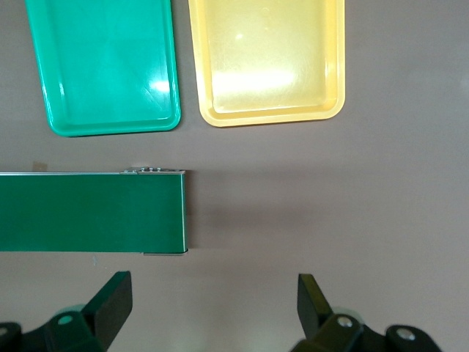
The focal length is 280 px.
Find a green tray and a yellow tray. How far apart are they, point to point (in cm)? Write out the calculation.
Green tray: pixel (106, 61), depth ≈ 53.0 cm
Yellow tray: pixel (271, 55), depth ≈ 52.3 cm
Gap in the image plane ≈ 31.0 cm
Depth gap = 53.0 - 52.3 = 0.7 cm
Straight-line distance = √(gap in the image plane² + depth gap²) = √(31.0² + 0.7²) = 31.0 cm
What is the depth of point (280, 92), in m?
0.537
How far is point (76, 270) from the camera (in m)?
0.615
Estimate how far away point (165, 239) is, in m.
0.527
